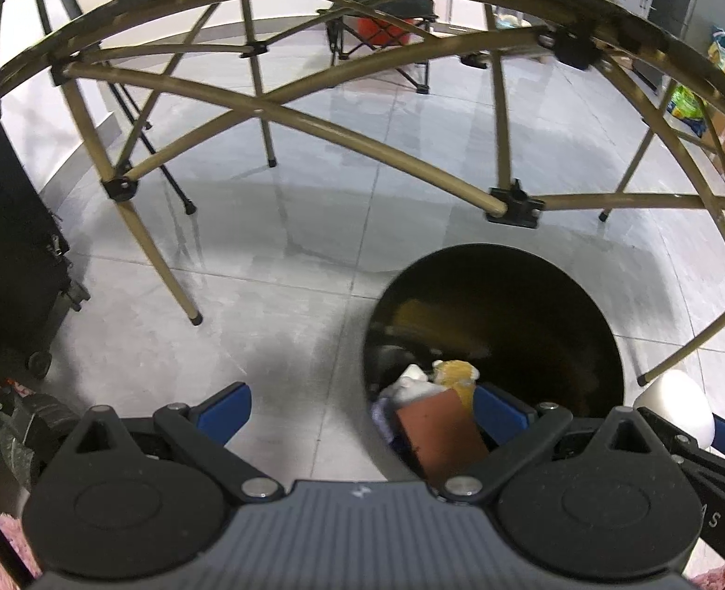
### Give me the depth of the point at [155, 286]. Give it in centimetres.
Around 59.2 cm.

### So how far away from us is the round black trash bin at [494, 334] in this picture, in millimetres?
387 mm, roughly.

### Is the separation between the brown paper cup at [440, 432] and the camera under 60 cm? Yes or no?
Yes.

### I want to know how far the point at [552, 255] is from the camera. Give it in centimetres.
64.1 cm, roughly.

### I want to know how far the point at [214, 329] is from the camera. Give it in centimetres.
54.7 cm, roughly.

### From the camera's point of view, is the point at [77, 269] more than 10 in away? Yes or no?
Yes.

